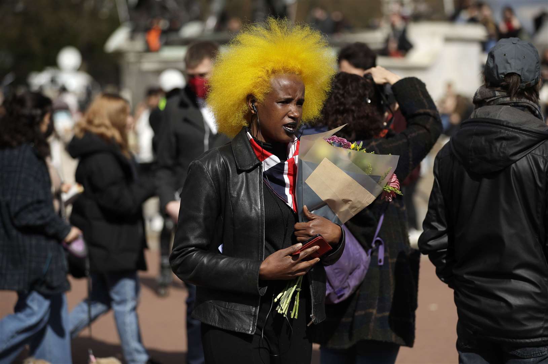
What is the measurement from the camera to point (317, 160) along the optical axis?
214 inches

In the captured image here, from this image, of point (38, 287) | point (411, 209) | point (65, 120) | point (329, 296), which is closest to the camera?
point (329, 296)

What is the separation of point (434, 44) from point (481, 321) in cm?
2758

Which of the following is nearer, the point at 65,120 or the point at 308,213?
the point at 308,213

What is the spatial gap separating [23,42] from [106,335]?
67.6 m

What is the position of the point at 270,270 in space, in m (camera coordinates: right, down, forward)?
(-0.01, 0.35, 5.48)

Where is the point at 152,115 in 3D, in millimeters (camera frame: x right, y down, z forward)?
(-1067, -584, 12086)

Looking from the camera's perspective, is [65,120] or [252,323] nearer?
[252,323]

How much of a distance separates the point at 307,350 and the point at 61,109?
806 inches

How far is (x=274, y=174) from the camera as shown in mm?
5945

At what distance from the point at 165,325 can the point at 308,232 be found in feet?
27.4

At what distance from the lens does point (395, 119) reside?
906 cm

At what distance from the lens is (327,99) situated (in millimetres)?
7617

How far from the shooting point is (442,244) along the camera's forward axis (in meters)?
6.38

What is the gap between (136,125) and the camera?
98.1 ft

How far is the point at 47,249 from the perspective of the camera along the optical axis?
9672mm

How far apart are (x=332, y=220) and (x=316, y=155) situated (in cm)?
39

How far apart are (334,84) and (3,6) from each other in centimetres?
7200

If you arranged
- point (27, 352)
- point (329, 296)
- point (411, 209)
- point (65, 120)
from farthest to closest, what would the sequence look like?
point (65, 120) > point (411, 209) > point (27, 352) > point (329, 296)

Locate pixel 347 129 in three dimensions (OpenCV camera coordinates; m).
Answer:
(0.40, -0.28, 7.50)

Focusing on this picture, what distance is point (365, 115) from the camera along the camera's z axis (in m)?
7.51

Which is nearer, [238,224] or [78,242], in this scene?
[238,224]

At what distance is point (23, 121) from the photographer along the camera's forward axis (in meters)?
9.70
